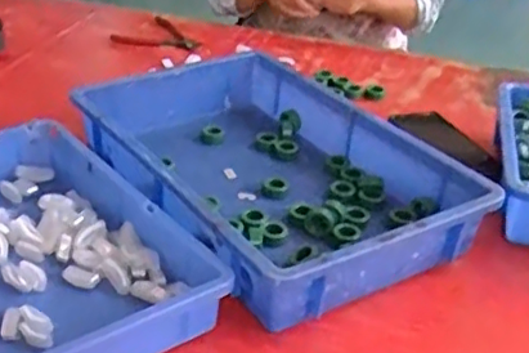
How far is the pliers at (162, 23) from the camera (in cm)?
126.8
